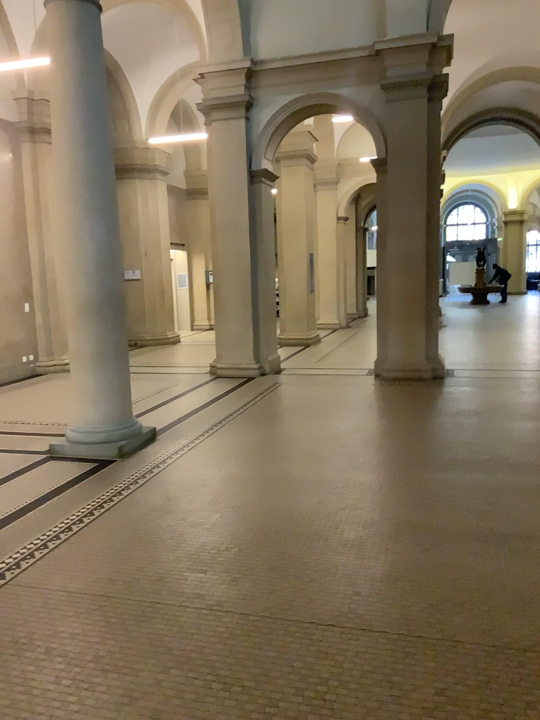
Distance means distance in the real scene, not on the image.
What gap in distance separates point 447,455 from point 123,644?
3115 millimetres

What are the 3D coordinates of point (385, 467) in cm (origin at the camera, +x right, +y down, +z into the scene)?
(91, 90, 469)

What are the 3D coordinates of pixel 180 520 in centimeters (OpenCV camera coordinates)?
(-57, 108, 384)

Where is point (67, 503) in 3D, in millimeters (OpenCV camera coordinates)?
(-1407, 1058, 4176)

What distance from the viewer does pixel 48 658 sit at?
2.48 metres

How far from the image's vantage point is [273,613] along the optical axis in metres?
2.76

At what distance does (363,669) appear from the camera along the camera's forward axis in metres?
2.35

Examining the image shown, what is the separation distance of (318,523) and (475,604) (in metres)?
1.18

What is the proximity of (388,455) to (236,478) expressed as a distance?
1.29 m

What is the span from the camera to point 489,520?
3674 mm

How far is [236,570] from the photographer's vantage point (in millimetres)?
3164

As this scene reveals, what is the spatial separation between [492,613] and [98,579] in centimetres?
194

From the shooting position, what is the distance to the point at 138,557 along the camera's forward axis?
3.35 m

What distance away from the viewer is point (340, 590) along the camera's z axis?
9.63ft

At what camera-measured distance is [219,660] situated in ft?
7.97

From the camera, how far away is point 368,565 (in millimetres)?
3178
